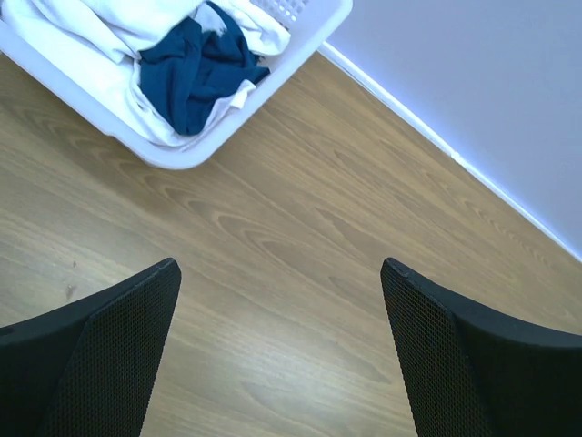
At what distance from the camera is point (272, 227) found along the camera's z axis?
0.419 metres

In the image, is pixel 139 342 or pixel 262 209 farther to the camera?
pixel 262 209

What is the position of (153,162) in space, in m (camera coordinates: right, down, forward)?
(-0.106, -0.046, 0.268)

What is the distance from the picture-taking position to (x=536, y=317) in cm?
60.2

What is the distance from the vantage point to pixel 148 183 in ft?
1.205

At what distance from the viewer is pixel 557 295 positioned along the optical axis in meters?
0.649

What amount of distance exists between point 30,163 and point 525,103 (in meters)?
0.620

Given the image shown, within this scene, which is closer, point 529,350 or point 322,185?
point 529,350

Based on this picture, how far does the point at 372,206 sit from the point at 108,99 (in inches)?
13.49

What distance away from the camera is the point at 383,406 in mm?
423

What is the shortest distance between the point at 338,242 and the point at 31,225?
0.325 metres

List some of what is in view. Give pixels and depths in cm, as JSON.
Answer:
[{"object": "bunched white t-shirt", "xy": [82, 27], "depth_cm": 31.0}, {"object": "dark blue t-shirt", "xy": [195, 77], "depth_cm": 34.2}]

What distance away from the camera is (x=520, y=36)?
0.443 metres

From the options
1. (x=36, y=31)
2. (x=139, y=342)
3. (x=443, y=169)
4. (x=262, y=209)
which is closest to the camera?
(x=139, y=342)

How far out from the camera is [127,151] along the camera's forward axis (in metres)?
0.366

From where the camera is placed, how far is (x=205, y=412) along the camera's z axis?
0.334 m

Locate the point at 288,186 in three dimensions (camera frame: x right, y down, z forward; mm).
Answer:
(-6, -46, 445)

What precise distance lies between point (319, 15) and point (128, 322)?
0.446 meters
